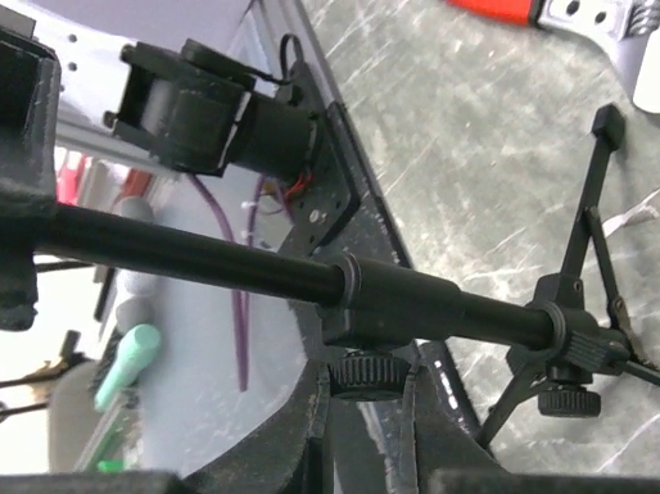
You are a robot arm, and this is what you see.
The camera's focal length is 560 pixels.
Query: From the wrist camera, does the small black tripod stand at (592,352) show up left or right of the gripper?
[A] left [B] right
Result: [B]
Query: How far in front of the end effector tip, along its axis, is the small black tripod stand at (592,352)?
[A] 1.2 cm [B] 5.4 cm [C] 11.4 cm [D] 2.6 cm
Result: [D]
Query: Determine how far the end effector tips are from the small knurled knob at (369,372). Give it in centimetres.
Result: 1.7 cm
